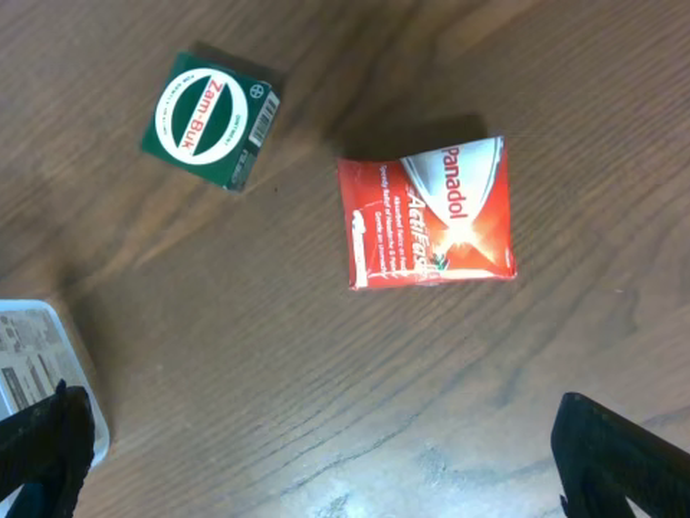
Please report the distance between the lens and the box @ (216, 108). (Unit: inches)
10.3 inches.

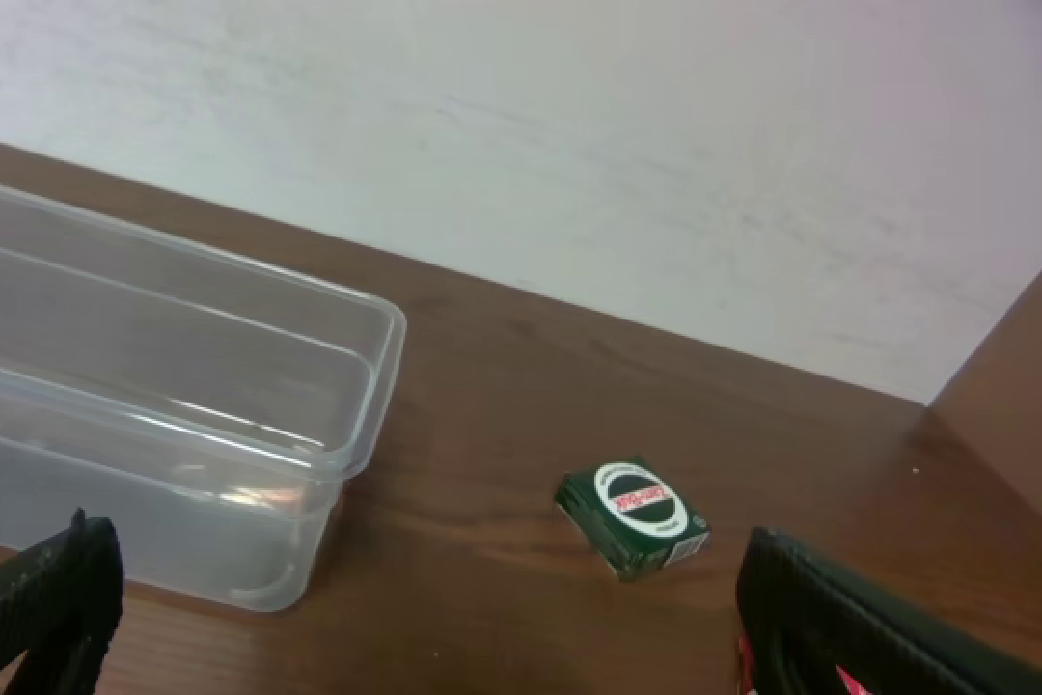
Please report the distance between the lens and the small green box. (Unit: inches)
13.4 inches.

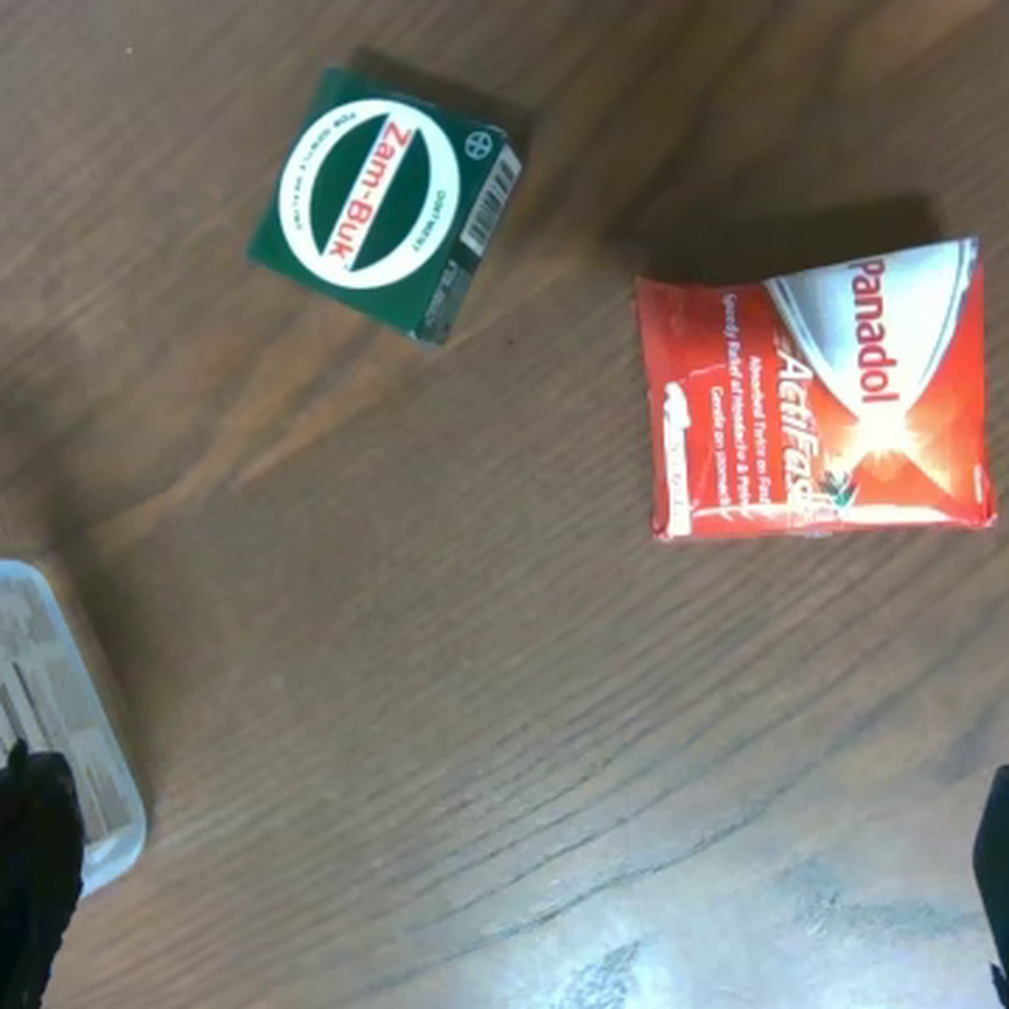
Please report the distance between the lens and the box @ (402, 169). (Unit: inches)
10.3 inches.

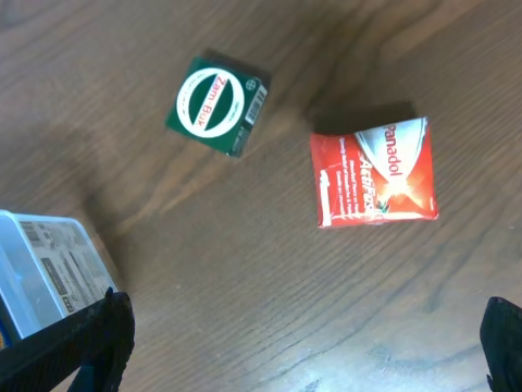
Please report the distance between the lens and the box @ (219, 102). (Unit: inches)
10.8 inches.

